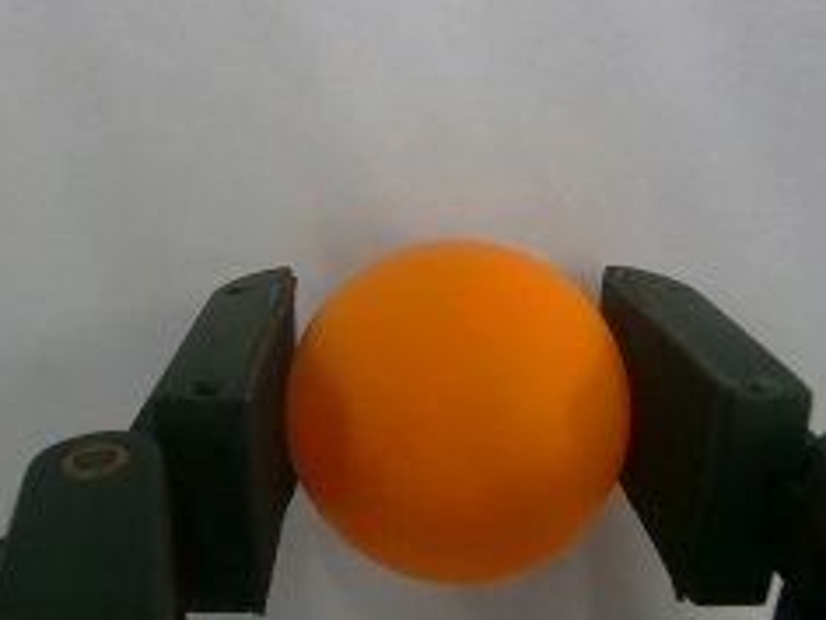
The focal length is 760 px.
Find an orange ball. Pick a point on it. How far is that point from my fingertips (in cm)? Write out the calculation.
Where the fingertips would meet: at (454, 390), depth ≈ 11.2 cm
Orange ball: at (460, 376), depth ≈ 7.7 cm
Forward = object depth - fingertip depth = 7.7 - 11.2 = -3.5 cm
Right of the fingertips ≈ -0.2 cm
Down from the fingertips ≈ -0.3 cm
Total distance = √(forward² + right² + down²) = √((-3.5)² + (-0.2)² + (-0.3)²) = 3.5 cm
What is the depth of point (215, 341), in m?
0.080
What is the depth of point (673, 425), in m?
0.078
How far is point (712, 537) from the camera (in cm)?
7.5
